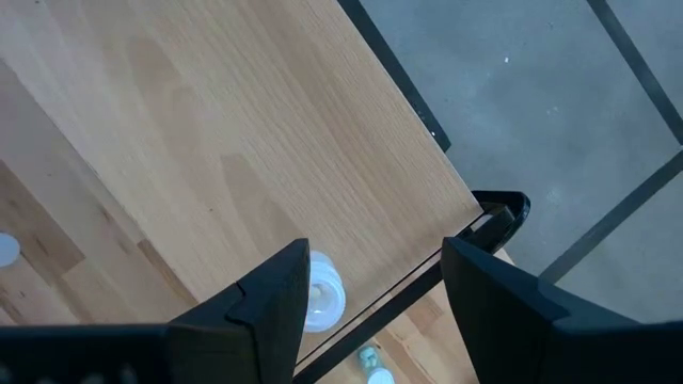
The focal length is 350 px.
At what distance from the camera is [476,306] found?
83 mm

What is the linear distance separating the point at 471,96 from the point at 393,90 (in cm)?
114.5

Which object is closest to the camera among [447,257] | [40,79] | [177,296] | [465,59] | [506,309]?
[506,309]

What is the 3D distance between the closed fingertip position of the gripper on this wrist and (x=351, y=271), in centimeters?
13.7

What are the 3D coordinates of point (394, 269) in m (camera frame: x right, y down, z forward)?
(0.032, 0.054, 0.245)

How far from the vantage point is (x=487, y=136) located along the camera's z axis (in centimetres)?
128.7

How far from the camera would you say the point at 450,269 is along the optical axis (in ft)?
0.32

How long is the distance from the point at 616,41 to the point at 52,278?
1.87 meters

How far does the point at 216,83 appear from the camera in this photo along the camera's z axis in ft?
0.75

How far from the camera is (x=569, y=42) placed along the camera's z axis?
1351 millimetres

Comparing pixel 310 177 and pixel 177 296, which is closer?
pixel 310 177

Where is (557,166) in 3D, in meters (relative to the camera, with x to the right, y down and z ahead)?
(0.813, -0.101, 1.339)

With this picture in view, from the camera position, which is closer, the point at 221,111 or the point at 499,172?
the point at 221,111

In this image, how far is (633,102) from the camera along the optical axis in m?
1.40

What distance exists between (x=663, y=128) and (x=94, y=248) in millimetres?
1932

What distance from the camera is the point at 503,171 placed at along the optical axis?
1300mm

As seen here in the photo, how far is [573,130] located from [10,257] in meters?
1.61

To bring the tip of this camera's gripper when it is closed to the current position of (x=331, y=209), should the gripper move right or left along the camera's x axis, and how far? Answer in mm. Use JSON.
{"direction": "left", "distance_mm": 23}

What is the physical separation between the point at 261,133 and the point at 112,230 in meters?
0.23

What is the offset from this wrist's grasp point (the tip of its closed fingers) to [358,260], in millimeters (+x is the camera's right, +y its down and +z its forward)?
(-4, 29, 133)

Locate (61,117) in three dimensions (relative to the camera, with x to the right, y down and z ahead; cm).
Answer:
(-17.8, -4.6, 21.2)

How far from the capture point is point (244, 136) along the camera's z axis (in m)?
0.23

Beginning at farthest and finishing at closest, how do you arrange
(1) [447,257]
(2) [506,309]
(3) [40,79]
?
(3) [40,79] → (1) [447,257] → (2) [506,309]

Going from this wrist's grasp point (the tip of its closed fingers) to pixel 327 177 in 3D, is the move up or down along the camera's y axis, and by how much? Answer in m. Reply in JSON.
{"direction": "up", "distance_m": 0.029}

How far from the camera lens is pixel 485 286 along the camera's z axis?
0.258ft

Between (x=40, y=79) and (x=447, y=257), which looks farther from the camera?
(x=40, y=79)

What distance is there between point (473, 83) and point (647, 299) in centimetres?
114.6
